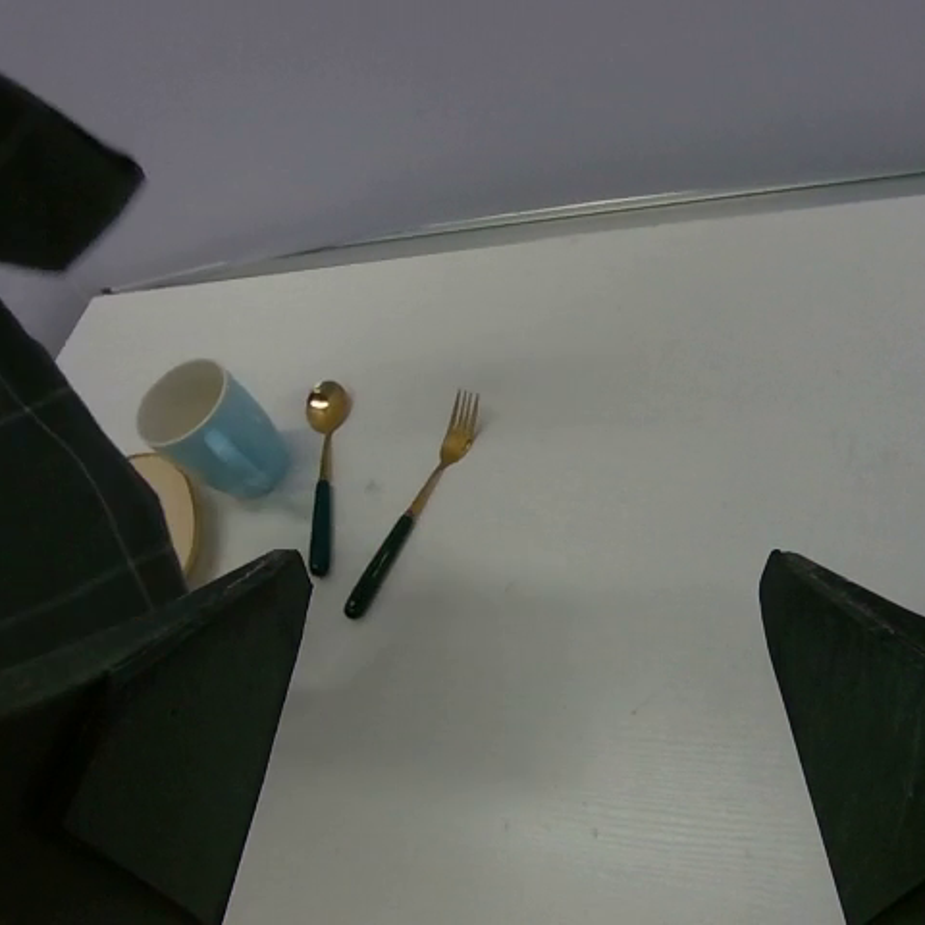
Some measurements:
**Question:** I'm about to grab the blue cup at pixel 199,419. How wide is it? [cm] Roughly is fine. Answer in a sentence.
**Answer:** A gripper closing on the blue cup at pixel 199,419 needs an opening of about 7 cm.

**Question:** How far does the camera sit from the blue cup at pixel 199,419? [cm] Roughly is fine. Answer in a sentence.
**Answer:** The depth of the blue cup at pixel 199,419 is 60 cm.

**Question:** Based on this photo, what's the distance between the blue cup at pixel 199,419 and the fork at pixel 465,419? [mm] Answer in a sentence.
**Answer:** The distance separating the blue cup at pixel 199,419 and the fork at pixel 465,419 is roughly 210 mm.

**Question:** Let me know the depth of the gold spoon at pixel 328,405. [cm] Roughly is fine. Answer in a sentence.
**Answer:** In this image, the depth of the gold spoon at pixel 328,405 is roughly 64 cm.

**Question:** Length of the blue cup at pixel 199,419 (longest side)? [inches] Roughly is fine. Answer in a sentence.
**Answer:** Physically, the blue cup at pixel 199,419 is about 5 in in length.

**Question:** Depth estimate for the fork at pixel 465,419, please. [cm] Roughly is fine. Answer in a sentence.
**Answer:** From the lens, the fork at pixel 465,419 is about 60 cm away.

